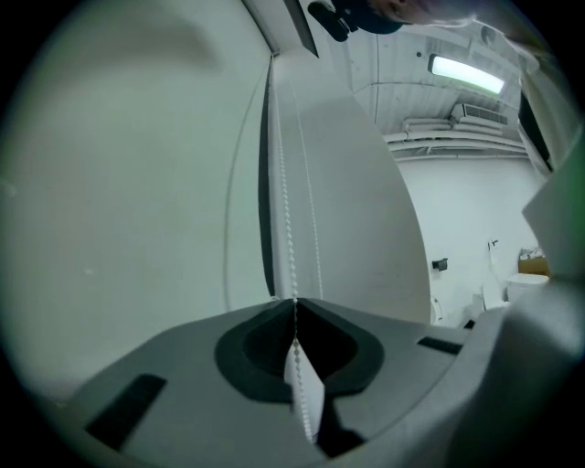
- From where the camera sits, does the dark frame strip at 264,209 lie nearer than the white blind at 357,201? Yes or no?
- No.
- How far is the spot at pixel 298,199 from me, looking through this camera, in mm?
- 227 millimetres.
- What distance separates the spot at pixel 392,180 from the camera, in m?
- 0.175 metres.
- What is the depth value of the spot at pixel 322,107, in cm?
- 25.2 centimetres.
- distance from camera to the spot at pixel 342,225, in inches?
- 7.6 inches.
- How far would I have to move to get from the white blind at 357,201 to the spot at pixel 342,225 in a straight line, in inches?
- 1.7 inches.
